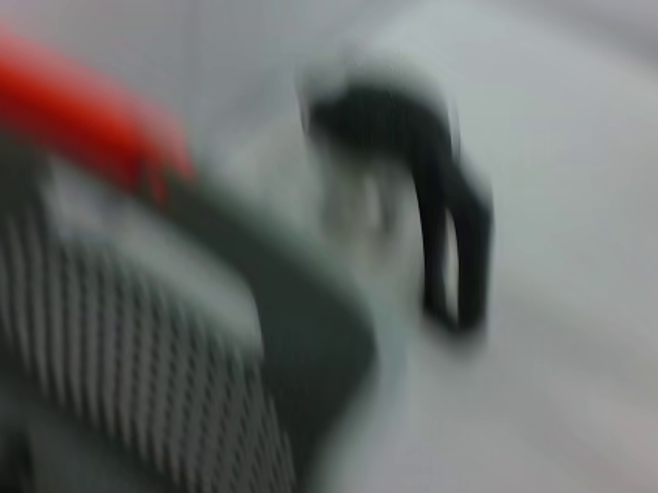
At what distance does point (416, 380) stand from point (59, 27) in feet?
0.912

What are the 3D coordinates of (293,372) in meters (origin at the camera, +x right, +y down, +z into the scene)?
(-0.014, 0.048, 0.363)

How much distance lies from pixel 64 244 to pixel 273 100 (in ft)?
1.140

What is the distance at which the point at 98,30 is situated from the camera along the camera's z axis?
51.0 centimetres

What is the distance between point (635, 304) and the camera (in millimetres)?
632

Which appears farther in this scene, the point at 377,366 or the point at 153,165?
the point at 153,165

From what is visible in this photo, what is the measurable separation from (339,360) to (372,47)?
0.515 m

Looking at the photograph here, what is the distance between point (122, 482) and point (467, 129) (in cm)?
39.7

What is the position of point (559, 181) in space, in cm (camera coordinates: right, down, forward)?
(17.1, -4.9, 71.0)

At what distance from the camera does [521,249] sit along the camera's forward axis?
0.650m

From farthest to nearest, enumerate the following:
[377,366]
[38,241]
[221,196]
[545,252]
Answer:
[545,252] → [38,241] → [221,196] → [377,366]

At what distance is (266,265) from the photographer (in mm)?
344

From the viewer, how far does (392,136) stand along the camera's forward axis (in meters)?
0.508

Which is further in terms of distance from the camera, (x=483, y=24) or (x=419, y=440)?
(x=483, y=24)

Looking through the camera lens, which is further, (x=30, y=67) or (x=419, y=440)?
(x=419, y=440)

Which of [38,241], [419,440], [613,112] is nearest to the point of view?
[38,241]

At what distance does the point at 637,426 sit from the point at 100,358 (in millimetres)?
312

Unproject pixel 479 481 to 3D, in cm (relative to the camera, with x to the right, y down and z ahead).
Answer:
(8.0, 12.5, 51.4)

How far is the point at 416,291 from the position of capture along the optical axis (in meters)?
0.598

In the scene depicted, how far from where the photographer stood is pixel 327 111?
515 millimetres

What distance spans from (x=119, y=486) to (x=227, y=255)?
0.176 meters

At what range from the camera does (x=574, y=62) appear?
2.728ft

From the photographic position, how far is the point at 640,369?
59.2cm
